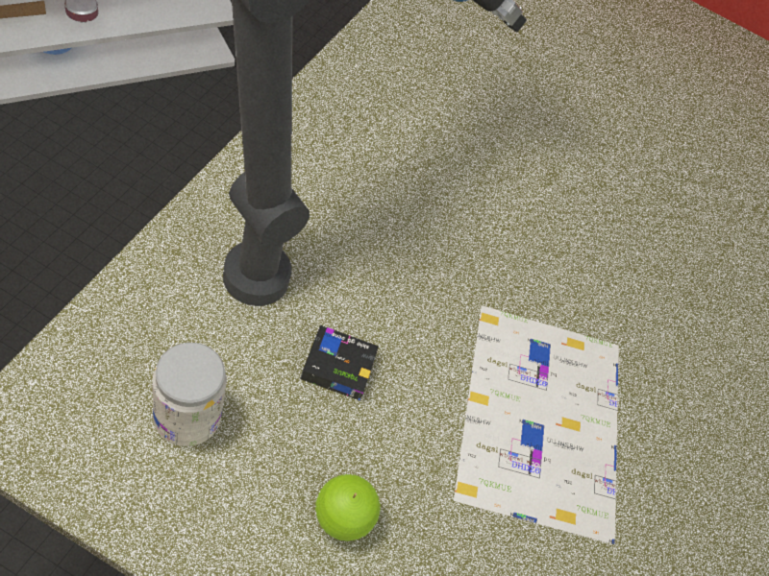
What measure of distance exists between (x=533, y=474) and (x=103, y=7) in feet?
6.154

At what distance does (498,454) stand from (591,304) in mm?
302

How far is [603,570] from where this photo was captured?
1.002 m

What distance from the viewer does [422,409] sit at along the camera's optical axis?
3.502 ft

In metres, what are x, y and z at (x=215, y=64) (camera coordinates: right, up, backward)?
(-0.510, 0.676, -2.496)

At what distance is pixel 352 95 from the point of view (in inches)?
53.46

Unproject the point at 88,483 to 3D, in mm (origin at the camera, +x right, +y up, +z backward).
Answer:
(-330, -218, -921)

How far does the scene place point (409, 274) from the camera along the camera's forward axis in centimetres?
118.3

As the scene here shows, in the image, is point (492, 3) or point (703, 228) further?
point (703, 228)

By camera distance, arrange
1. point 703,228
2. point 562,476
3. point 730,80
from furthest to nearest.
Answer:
point 730,80 → point 703,228 → point 562,476

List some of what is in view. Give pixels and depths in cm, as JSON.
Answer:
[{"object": "jar", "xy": [188, 394], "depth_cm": 87.8}]

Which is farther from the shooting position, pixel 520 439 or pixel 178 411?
pixel 520 439

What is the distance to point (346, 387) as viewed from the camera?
103.5 cm

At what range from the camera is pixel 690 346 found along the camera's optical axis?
1.228 meters

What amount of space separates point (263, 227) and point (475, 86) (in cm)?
63.9

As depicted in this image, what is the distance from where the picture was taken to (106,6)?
2.297 m

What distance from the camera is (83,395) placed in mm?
975

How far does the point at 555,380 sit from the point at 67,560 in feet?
3.606
